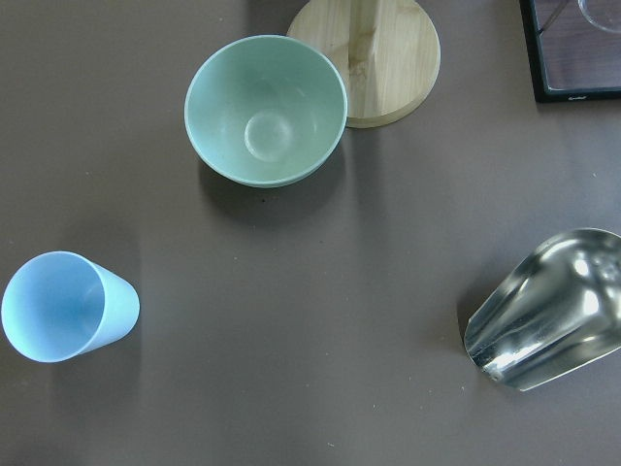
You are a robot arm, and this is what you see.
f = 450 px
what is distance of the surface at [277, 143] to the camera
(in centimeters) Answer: I'd estimate 41.7cm.
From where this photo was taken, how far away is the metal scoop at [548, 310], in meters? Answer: It's about 0.362m away.
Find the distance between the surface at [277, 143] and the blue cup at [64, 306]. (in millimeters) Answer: Roughly 232mm.
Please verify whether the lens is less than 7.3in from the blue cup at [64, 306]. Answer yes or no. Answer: no
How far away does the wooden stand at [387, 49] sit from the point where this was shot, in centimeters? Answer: Looks like 42.8cm.
